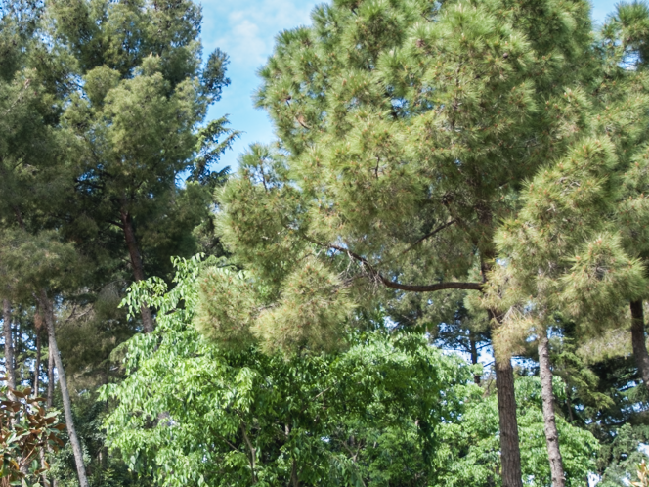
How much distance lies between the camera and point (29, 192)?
49.2 feet

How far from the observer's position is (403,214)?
27.2 ft

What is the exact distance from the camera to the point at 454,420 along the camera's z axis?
17.0m

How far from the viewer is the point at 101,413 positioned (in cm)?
2005

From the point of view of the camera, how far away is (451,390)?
47.1 ft

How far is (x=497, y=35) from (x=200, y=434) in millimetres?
5679

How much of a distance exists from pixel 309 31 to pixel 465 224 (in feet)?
10.2

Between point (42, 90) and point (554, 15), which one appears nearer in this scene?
point (554, 15)

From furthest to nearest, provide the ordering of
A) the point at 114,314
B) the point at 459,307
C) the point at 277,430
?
1. the point at 459,307
2. the point at 114,314
3. the point at 277,430

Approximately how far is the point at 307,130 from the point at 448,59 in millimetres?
1931

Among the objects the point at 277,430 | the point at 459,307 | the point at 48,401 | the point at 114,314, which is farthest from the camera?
the point at 459,307

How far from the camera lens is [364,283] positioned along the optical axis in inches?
350

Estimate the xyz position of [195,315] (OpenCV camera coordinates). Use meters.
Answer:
(-1.54, 0.86, 9.04)

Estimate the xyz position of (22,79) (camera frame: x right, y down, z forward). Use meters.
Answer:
(-6.08, -3.32, 14.72)

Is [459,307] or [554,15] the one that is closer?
[554,15]

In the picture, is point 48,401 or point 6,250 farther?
point 48,401

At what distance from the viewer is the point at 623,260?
784 centimetres

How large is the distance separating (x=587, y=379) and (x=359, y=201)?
18977mm

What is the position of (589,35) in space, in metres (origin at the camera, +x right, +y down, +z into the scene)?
(2.99, -2.40, 9.40)

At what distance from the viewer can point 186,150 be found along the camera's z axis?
1649 cm

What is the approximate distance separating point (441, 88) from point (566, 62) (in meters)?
1.80

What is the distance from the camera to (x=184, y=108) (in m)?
16.6

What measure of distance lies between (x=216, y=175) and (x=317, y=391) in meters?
9.35
